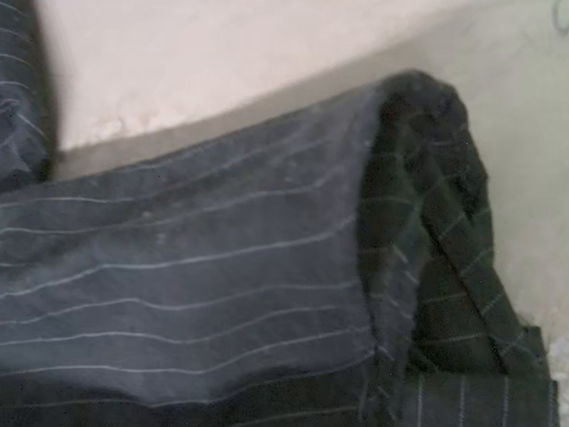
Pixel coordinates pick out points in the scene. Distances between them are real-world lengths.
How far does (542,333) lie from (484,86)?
0.250ft

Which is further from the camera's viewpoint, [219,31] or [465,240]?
[219,31]

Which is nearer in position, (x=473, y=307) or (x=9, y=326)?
(x=473, y=307)

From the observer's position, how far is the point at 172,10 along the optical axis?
197 mm

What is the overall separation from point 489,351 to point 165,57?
15.8cm

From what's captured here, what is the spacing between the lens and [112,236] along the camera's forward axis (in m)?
0.143

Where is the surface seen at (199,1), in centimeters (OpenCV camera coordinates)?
(-3.1, -7.8, 19.2)

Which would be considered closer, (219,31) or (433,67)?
(433,67)

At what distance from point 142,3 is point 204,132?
61 millimetres

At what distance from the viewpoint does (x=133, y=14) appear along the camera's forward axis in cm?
20.4

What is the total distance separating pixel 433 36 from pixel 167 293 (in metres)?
0.116

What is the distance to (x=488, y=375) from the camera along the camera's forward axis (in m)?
0.124

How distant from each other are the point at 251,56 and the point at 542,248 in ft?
0.399

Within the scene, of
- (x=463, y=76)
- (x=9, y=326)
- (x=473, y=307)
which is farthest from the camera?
(x=9, y=326)

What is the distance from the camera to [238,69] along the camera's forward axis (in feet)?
0.596

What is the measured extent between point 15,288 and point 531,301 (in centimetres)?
16.3

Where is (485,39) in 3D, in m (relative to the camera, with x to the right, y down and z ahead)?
(0.067, -0.054, 0.147)

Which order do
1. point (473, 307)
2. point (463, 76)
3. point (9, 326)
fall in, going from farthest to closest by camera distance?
point (9, 326), point (463, 76), point (473, 307)

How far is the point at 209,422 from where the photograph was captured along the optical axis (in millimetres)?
155

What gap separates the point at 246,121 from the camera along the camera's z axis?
0.583 ft

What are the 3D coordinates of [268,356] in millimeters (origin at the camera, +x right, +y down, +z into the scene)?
(-4, 41, 141)

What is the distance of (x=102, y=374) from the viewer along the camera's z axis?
16.6 centimetres

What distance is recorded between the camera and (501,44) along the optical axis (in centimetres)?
14.5
